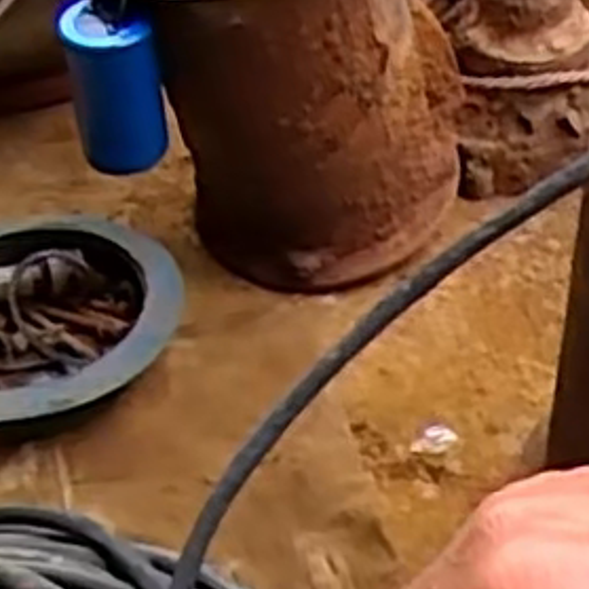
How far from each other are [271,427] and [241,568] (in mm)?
129

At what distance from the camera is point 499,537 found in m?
0.228

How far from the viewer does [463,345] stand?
0.611 m

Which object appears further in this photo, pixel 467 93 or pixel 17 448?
pixel 467 93

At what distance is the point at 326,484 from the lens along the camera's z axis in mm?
551

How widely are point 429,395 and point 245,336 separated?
9.3 centimetres

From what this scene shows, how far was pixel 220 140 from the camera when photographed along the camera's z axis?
1.981ft

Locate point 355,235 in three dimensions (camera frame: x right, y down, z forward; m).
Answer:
(0.031, -0.030, 0.635)

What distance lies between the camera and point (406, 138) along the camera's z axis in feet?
2.024

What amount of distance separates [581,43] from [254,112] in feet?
0.723

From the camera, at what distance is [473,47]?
690mm

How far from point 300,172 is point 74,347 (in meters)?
0.139

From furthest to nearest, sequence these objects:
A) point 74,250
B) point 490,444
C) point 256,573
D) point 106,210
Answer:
point 106,210 > point 74,250 > point 490,444 > point 256,573

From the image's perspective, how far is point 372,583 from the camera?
51.0cm

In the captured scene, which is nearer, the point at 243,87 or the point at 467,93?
the point at 243,87

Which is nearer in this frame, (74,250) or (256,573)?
(256,573)

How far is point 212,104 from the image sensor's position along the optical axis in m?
0.583

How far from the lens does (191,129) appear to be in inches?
24.25

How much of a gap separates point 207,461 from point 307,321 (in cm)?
9.9

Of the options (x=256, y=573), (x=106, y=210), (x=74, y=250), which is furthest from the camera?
(x=106, y=210)

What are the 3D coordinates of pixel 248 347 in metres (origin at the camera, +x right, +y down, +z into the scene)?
(-0.023, 0.025, 0.612)

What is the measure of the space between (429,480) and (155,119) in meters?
0.199

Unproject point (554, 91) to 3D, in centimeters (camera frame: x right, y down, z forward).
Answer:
(14.0, -10.9, 68.2)
